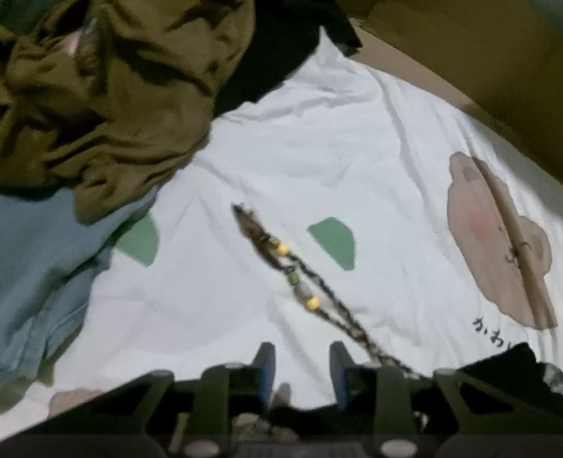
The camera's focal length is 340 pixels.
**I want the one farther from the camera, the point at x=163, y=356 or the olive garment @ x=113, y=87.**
The olive garment @ x=113, y=87.

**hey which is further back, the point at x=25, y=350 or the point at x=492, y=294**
The point at x=492, y=294.

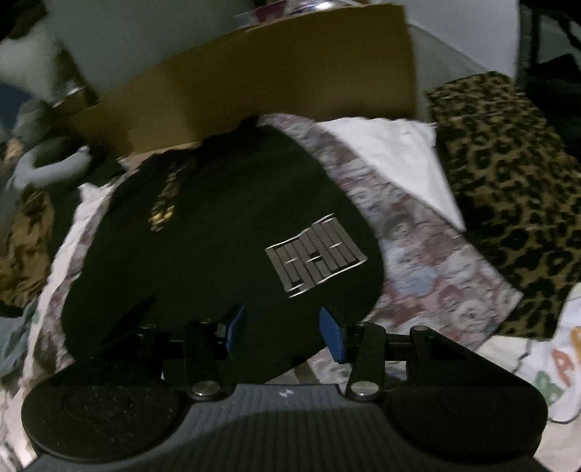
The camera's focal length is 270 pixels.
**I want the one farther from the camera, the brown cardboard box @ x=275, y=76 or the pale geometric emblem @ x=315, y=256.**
The brown cardboard box.

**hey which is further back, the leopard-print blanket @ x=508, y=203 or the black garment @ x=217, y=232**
The black garment.

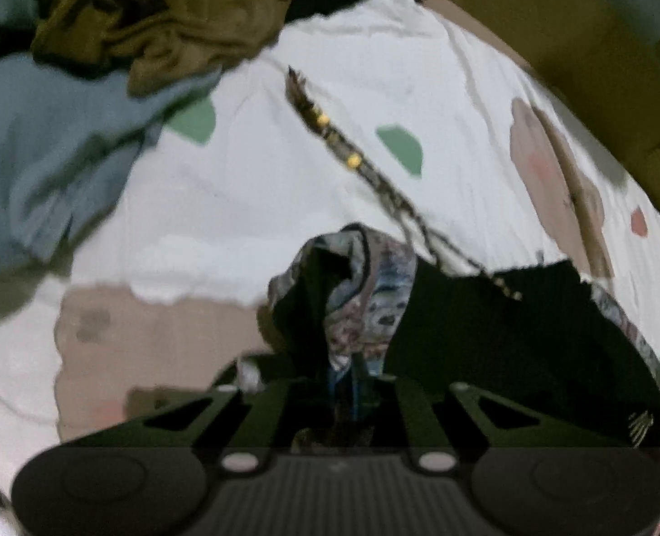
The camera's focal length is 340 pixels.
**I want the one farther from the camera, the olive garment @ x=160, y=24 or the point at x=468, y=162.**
The point at x=468, y=162.

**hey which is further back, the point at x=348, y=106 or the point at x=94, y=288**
The point at x=348, y=106.

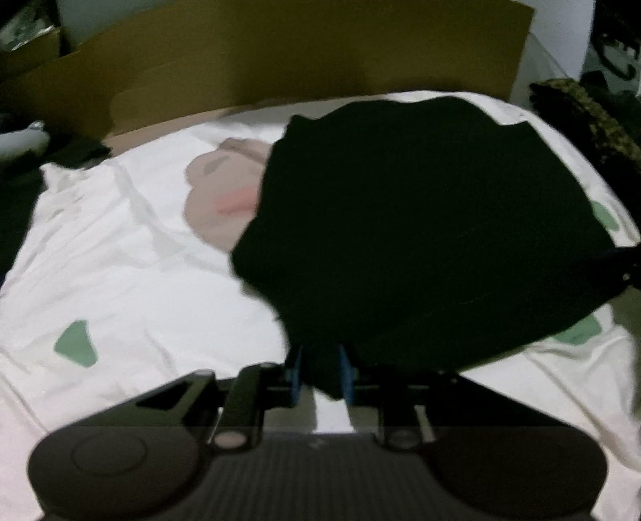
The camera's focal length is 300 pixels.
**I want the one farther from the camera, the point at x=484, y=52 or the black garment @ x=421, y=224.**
The point at x=484, y=52.

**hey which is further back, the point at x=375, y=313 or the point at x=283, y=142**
The point at x=283, y=142.

